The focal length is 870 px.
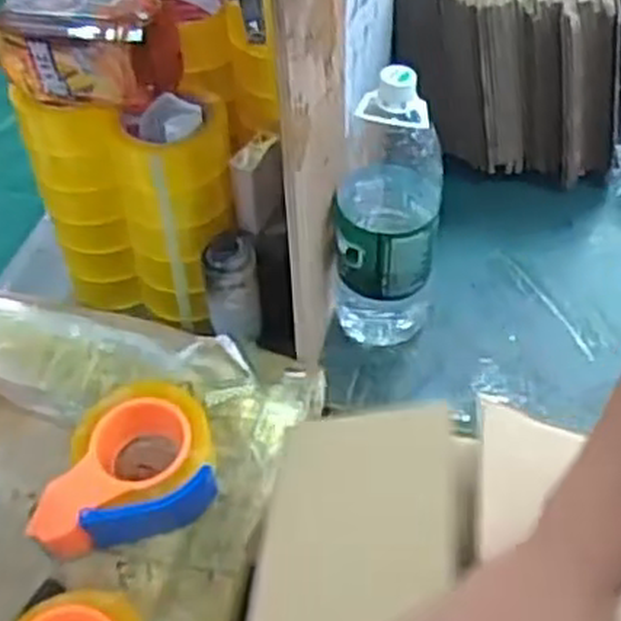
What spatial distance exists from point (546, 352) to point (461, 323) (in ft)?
0.319

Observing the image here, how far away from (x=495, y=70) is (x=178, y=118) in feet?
1.404

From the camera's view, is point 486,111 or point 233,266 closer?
point 233,266

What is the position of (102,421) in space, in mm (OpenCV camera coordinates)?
(-166, 87, 736)

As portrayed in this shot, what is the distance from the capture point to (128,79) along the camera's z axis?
2.483 feet

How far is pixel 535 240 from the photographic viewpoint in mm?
1056

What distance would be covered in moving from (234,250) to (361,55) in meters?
0.250

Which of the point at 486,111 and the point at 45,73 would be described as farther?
the point at 486,111

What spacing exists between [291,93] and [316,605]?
14.11 inches

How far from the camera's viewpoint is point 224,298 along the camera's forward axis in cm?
84.9

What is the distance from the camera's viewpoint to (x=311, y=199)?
0.802 m

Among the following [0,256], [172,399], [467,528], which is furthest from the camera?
[0,256]

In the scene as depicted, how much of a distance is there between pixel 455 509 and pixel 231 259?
320 millimetres

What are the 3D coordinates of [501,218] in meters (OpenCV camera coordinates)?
(0.239, -0.115, 1.073)

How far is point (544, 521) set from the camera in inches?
18.79

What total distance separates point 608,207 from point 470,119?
21.3 centimetres

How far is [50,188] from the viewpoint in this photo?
86.4 centimetres

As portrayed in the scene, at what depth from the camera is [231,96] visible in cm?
88.2

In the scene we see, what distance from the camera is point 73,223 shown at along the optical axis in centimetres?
89.7

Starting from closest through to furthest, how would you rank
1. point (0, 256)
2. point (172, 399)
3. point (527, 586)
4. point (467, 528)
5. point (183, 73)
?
point (527, 586), point (467, 528), point (172, 399), point (183, 73), point (0, 256)

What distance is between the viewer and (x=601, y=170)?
3.565ft

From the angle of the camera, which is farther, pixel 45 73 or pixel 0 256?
pixel 0 256

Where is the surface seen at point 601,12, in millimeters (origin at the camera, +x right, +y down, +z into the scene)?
(325, -333, 924)
